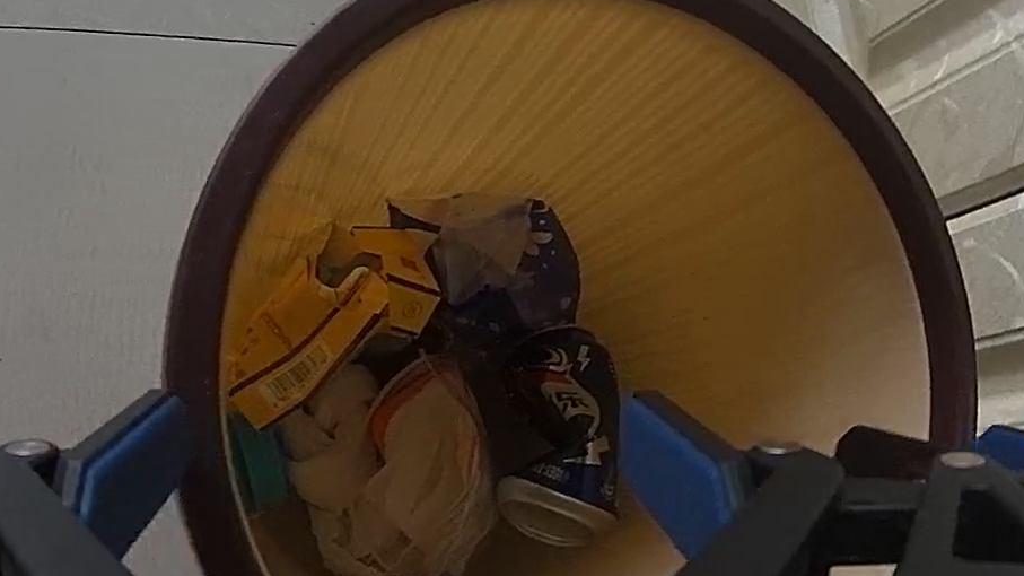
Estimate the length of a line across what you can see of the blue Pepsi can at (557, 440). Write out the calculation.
Actual span ≈ 10.8 cm
Edges: (555, 544), (560, 326)
Span in pixels = √((560 − 555)² + (544 − 326)²) = 218 px
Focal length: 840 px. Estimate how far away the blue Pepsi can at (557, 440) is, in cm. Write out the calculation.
Depth = focal length × actual span / span in pixels = 840 × 10.8 / 218 = 41.6 cm
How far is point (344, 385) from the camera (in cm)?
37.4
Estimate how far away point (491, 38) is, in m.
0.256
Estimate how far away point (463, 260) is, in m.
0.365
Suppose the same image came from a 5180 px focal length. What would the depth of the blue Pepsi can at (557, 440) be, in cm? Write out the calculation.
Depth = focal length × actual span / span in pixels = 5180 × 10.8 / 218 = 256.6 cm
